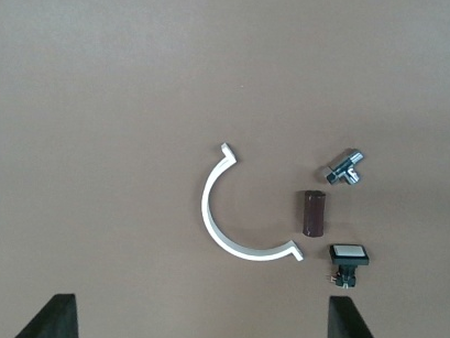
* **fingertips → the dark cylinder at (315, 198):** 0.443 m
